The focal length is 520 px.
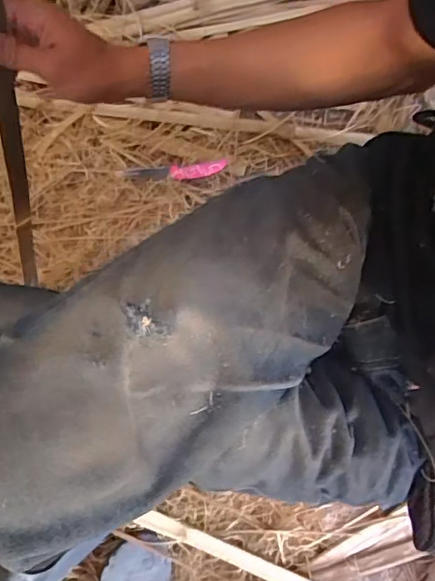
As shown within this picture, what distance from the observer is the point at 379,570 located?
786 mm

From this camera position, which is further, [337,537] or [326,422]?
[337,537]

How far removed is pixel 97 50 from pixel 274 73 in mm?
158

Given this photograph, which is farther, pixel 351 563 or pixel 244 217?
pixel 351 563

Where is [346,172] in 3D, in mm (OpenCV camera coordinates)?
(114, -105, 465)

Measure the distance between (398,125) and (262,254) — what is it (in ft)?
2.104

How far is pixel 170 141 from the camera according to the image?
2.912 feet

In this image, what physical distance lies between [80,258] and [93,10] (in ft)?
1.505

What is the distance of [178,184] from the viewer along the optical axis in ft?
2.841

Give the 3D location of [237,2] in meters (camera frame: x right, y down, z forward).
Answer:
(0.035, -0.521, 0.932)

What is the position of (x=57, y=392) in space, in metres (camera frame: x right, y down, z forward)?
(-0.085, 0.054, 0.274)

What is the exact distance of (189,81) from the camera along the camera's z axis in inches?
18.35

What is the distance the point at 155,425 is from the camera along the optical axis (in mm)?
305

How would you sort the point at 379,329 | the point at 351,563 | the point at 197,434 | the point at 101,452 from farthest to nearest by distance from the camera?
the point at 351,563 → the point at 379,329 → the point at 197,434 → the point at 101,452

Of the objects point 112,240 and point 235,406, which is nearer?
point 235,406

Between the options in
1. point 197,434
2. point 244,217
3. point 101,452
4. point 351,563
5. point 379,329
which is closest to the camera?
point 101,452

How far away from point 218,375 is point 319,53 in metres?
0.309

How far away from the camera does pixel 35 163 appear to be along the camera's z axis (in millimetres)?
861

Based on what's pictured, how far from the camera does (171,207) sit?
0.867m

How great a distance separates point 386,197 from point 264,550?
0.581 meters

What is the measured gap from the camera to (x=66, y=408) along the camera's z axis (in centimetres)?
27.0

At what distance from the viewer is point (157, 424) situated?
305 mm

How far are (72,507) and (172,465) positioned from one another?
6.3 centimetres
